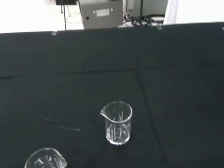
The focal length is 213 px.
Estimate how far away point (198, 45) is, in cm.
90.6
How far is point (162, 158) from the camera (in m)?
0.52
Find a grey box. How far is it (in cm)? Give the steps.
Position in the image: (101, 13)
Edges: (81, 14), (122, 14)
Size in the image = 122 − 81 = 41 px
Actual size ≈ 43.8 cm
Depth = focal length × actual size ÷ size in the image = 213 × 43.8 ÷ 41 = 227.5 cm
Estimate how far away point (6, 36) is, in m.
0.99
